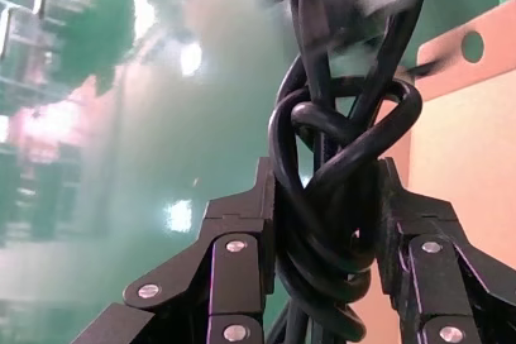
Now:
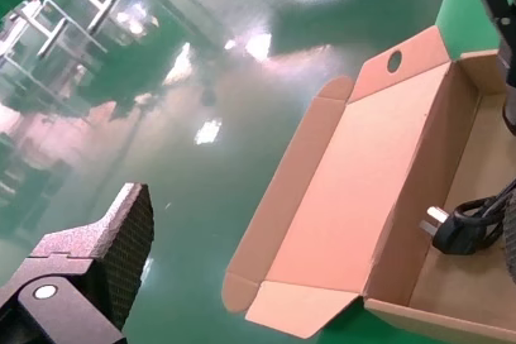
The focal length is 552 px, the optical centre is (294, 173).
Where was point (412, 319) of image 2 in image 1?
out of view
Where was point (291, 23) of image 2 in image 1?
out of view
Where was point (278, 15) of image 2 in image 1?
out of view
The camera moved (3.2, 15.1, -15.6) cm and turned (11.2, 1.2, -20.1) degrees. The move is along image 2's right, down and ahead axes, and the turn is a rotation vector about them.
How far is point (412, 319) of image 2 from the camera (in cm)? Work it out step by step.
Match in image 1: out of view, so can't triangulate
Estimated depth ~ 37.5 cm
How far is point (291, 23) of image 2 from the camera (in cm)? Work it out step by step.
Match in image 1: out of view, so can't triangulate
Estimated depth ~ 244.7 cm
